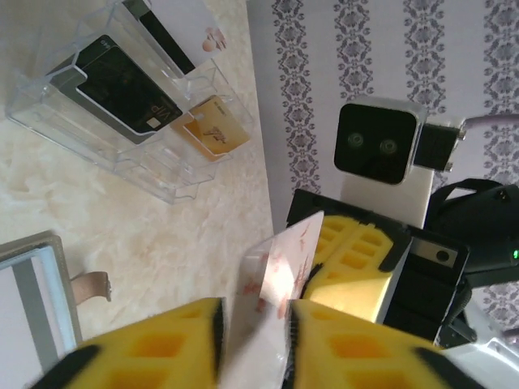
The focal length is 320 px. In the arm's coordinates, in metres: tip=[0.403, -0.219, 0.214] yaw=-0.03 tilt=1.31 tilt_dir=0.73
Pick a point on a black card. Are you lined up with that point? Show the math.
Black card: at (130, 92)
Going straight down, the gripper lands at: (256, 313)
Gap right in the picture: about 0.076 m, ignoring height (the point only appears left of the landing spot because of the viewpoint)
Gap up in the picture: about 0.151 m
Picture right, in the arm's axes = (cos(yaw), sin(yaw)) = (cos(-0.03), sin(-0.03)) = (1.000, -0.030)
Picture up, in the arm's axes = (-sin(yaw), cos(yaw)) = (0.030, 1.000)
Move = gap right * picture right + gap up * picture up = 0.076 * (1.000, -0.030) + 0.151 * (0.030, 1.000) = (0.081, 0.149) m
Target = tip + move = (0.403, -0.219) + (0.081, 0.149) = (0.484, -0.070) m
Distance to move = sqrt(0.081^2 + 0.149^2) = 0.170 m
Lined up (within 0.02 m)? 0.170 >= 0.02, so no
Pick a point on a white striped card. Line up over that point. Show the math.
White striped card: at (174, 27)
Going straight down, the gripper lands at: (256, 313)
Gap right in the picture: about 0.075 m, ignoring height (the point only appears left of the landing spot because of the viewpoint)
Gap up in the picture: about 0.201 m
Picture right, in the arm's axes = (cos(yaw), sin(yaw)) = (cos(-0.03), sin(-0.03)) = (1.000, -0.030)
Picture up, in the arm's axes = (-sin(yaw), cos(yaw)) = (0.030, 1.000)
Move = gap right * picture right + gap up * picture up = 0.075 * (1.000, -0.030) + 0.201 * (0.030, 1.000) = (0.081, 0.199) m
Target = tip + move = (0.403, -0.219) + (0.081, 0.199) = (0.484, -0.020) m
Distance to move = sqrt(0.081^2 + 0.199^2) = 0.215 m
Lined up to begin with (within 0.02 m)? 0.215 >= 0.02, so no
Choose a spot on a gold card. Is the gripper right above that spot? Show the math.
Gold card: at (215, 125)
Going straight down, the gripper lands at: (256, 313)
Gap right in the picture: about 0.172 m, ignoring height (the point only appears left of the landing spot because of the viewpoint)
Gap up in the picture: about 0.167 m
Picture right, in the arm's axes = (cos(yaw), sin(yaw)) = (cos(-0.03), sin(-0.03)) = (1.000, -0.030)
Picture up, in the arm's axes = (-sin(yaw), cos(yaw)) = (0.030, 1.000)
Move = gap right * picture right + gap up * picture up = 0.172 * (1.000, -0.030) + 0.167 * (0.030, 1.000) = (0.177, 0.162) m
Target = tip + move = (0.403, -0.219) + (0.177, 0.162) = (0.580, -0.057) m
Distance to move = sqrt(0.177^2 + 0.162^2) = 0.240 m
Lined up (within 0.02 m)? 0.240 >= 0.02, so no
